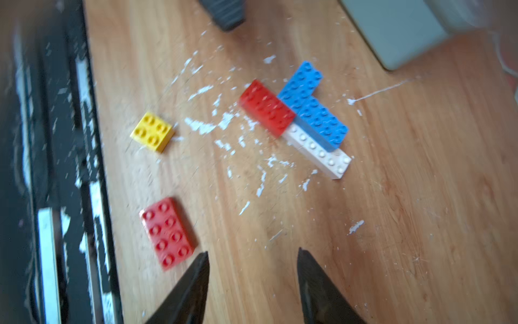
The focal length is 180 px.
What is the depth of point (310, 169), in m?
0.26
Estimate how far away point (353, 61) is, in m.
0.30
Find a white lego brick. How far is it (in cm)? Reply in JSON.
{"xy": [331, 162], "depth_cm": 24.4}
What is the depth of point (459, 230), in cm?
29.2
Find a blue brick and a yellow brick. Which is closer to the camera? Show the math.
Blue brick: at (315, 119), depth: about 23.0 cm
Yellow brick: at (153, 132), depth: about 20.5 cm
Compare the depths: 20.5 < 23.0
Closer to the camera: yellow brick
